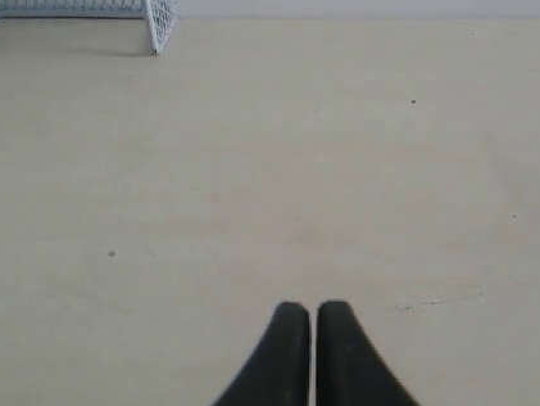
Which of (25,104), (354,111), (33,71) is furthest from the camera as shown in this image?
(33,71)

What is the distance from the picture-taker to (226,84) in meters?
0.553

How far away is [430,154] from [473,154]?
3.2cm

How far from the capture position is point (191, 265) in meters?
0.381

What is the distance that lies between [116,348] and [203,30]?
39.3 centimetres

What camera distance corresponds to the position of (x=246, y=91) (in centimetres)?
53.9

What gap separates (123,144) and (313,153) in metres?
0.144

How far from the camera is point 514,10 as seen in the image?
24.28 inches

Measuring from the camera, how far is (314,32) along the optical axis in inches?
24.69

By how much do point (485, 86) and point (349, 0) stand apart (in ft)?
0.595

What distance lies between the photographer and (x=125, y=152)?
1.570ft

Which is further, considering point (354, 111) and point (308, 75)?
point (308, 75)

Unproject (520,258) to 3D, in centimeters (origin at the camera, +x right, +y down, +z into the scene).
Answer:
(14.8, 3.3, 36.7)

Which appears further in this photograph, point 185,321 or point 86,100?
point 86,100

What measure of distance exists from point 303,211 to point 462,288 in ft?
0.374

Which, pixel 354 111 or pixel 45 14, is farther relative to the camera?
pixel 45 14

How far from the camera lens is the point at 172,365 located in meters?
0.328

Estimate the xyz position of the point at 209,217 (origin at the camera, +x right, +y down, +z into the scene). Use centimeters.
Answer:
(-3.9, 0.9, 41.4)

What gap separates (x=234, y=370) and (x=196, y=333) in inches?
1.28

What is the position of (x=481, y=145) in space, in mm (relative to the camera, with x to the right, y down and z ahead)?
(157, -42, 458)

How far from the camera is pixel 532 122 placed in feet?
1.568

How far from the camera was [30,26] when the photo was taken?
66.7 cm

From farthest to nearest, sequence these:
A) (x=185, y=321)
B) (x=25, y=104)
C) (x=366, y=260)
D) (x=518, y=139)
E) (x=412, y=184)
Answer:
1. (x=25, y=104)
2. (x=518, y=139)
3. (x=412, y=184)
4. (x=366, y=260)
5. (x=185, y=321)
